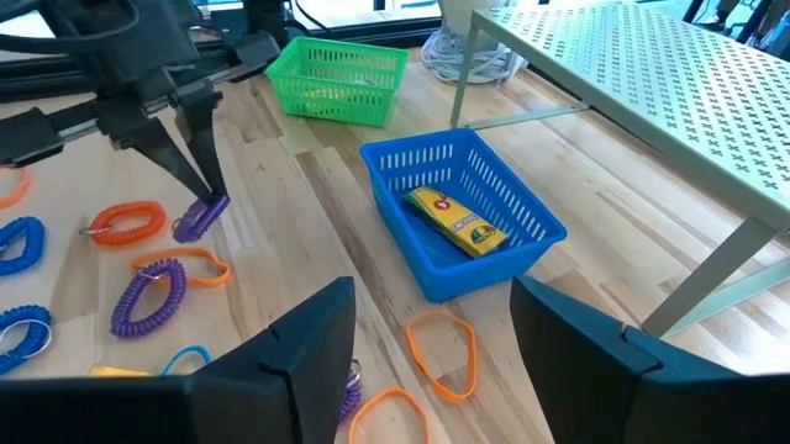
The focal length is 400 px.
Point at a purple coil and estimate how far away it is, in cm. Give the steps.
Position in the image: (127, 328)
Edges: (127, 337), (176, 260)
Span in pixels = √((176 − 127)² + (337 − 260)²) = 91 px
Real span ≈ 6.0 cm
Distance from the camera = focal length × real span / span in pixels = 400 × 6.0 / 91 = 26.4 cm
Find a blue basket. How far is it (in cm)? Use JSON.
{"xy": [446, 160], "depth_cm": 39.4}
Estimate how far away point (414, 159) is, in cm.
37.9
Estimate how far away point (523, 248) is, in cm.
28.1
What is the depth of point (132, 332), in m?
0.265
